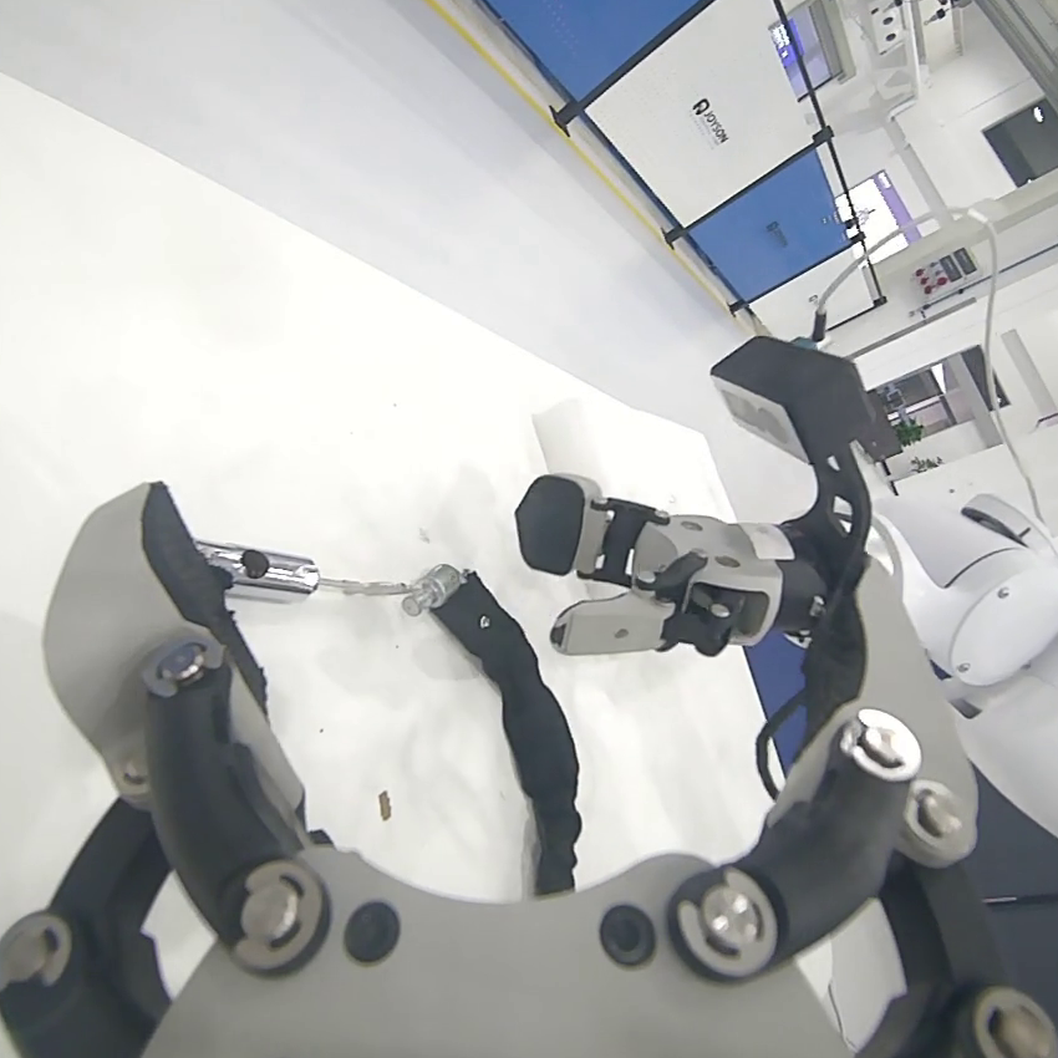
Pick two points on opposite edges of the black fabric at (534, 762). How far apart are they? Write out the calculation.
True size ≈ 15.6 cm
Edge pixels: (466, 575), (574, 868)
Apparent size = √((574 - 466)² + (868 - 575)²) = 312 px
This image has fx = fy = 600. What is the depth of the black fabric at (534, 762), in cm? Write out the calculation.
Distance = focal length × true size / apparent size = 600 × 15.6 / 312 = 30.0 cm
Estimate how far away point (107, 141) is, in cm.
25.0
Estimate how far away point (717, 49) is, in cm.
297.8
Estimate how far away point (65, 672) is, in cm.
8.4
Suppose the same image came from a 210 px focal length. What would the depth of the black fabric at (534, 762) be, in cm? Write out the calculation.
Distance = focal length × true size / apparent size = 210 × 15.6 / 312 = 10.5 cm
